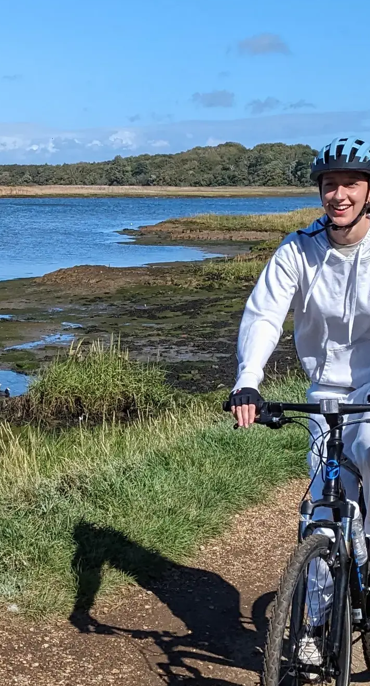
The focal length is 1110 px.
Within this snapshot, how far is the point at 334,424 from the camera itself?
3894mm

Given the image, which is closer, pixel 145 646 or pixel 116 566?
pixel 145 646

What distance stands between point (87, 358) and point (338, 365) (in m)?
11.2

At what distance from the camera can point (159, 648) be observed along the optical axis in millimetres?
5175

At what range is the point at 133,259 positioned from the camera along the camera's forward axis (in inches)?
1702

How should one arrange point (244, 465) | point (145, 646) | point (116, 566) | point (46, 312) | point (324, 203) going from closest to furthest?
point (324, 203) → point (145, 646) → point (116, 566) → point (244, 465) → point (46, 312)

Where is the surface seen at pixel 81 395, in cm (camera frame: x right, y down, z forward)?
(-133, 67, 1421)

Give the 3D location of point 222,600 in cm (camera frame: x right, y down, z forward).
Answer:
(19, 134, 586)

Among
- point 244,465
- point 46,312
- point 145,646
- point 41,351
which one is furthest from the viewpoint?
point 46,312

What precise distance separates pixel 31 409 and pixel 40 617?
8574mm

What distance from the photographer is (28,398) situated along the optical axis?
14.2 m

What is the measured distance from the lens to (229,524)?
23.2 feet

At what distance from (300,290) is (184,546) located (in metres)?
2.61

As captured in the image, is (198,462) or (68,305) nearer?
(198,462)

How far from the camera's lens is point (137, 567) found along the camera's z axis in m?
6.14

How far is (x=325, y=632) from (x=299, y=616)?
217 millimetres

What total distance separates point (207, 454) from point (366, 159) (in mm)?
4508

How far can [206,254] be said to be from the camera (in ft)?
149

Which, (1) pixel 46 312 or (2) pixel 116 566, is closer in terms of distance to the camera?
(2) pixel 116 566

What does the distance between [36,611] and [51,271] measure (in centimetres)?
3178

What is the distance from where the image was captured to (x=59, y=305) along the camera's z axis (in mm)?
26966

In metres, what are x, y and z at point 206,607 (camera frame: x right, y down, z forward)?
(0.11, 1.35, 5.74)

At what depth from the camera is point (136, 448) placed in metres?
8.84
